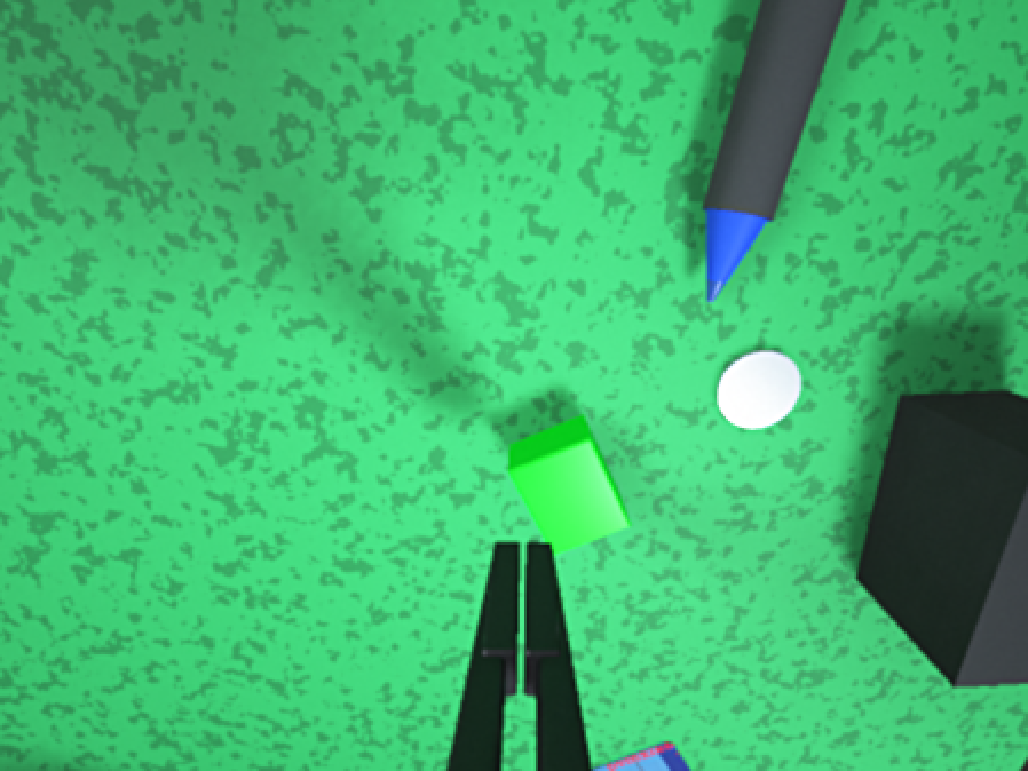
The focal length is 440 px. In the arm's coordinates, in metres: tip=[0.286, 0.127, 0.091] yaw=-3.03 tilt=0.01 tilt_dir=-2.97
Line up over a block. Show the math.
Block: pixel (566, 486)
Going straight down, the gripper lands at: (523, 499)
Gap right in the picture ~ 0.012 m
Gap up in the picture ~ 0.006 m
Picture right, in the arm's axes = (cos(yaw), sin(yaw)) = (cos(-3.03), sin(-3.03)) = (-0.994, -0.111)
Picture up, in the arm's axes = (-sin(yaw), cos(yaw)) = (0.111, -0.994)
Move = gap right * picture right + gap up * picture up = 0.012 * (-0.994, -0.111) + 0.006 * (0.111, -0.994) = (-0.011, -0.007) m
Target = tip + move = (0.286, 0.127) + (-0.011, -0.007) = (0.275, 0.120) m
Distance to move = sqrt((-0.011)**2 + (-0.007)**2) = 0.013 m
Already lined up (within 0.02 m)? 0.013 < 0.02, so yes
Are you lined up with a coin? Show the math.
Coin: pixel (758, 387)
Going straight down, the gripper lands at: (523, 499)
Gap right in the picture ~ 0.071 m
Gap up in the picture ~ 0.031 m
Picture right, in the arm's axes = (cos(yaw), sin(yaw)) = (cos(-3.03), sin(-3.03)) = (-0.994, -0.111)
Picture up, in the arm's axes = (-sin(yaw), cos(yaw)) = (0.111, -0.994)
Move = gap right * picture right + gap up * picture up = 0.071 * (-0.994, -0.111) + 0.031 * (0.111, -0.994) = (-0.067, -0.039) m
Target = tip + move = (0.286, 0.127) + (-0.067, -0.039) = (0.219, 0.088) m
Distance to move = sqrt((-0.067)**2 + (-0.039)**2) = 0.078 m
Lined up (within 0.02 m)? 0.078 >= 0.02, so no
